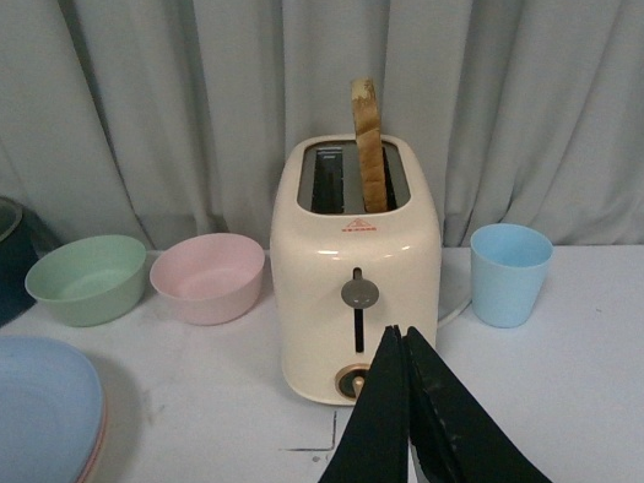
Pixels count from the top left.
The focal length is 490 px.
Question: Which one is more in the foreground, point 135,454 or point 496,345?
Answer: Closer: point 135,454

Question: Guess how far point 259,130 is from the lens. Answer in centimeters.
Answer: I'd estimate 48.9 cm.

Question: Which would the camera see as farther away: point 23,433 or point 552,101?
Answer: Point 552,101 is the more distant one.

